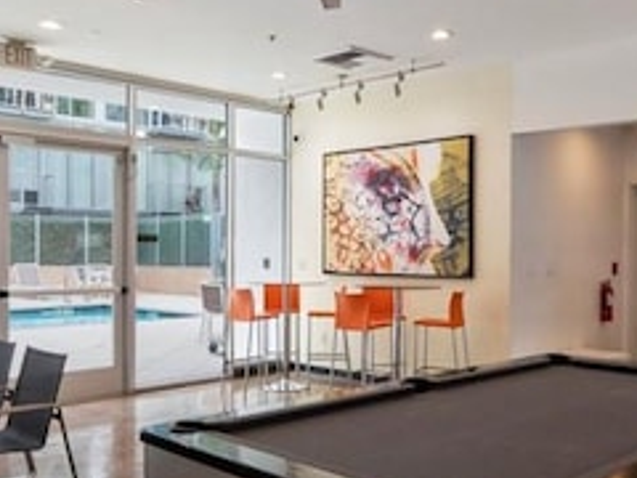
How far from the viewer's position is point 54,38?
20.9 ft

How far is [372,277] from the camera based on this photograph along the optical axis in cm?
803

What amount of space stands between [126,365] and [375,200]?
299 centimetres

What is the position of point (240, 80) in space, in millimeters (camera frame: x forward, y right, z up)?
(7792, -773, 1623)

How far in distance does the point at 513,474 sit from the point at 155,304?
6.26m

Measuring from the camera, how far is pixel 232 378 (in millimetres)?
8007

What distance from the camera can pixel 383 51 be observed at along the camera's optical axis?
649cm

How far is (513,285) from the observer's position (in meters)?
6.82

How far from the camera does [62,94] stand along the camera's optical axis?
23.4 feet

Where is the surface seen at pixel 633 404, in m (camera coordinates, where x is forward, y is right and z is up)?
(3.00, 1.30, -0.68)

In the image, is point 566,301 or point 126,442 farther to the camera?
point 566,301

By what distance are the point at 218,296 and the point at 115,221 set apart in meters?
1.24

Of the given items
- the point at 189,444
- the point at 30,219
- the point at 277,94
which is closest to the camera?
the point at 189,444

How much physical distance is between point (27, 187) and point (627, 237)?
591 cm

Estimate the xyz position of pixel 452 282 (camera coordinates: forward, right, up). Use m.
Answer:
(7.30, 1.34, -0.43)

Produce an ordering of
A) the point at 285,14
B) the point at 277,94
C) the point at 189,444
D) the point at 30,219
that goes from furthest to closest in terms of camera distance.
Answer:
the point at 277,94, the point at 30,219, the point at 285,14, the point at 189,444

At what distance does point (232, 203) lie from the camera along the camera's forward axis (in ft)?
27.7

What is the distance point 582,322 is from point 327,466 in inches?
234

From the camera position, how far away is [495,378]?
3624 mm

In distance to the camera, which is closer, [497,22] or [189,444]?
[189,444]

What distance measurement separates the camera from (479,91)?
7132 millimetres

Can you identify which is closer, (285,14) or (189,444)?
(189,444)

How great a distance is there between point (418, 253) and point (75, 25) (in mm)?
3774
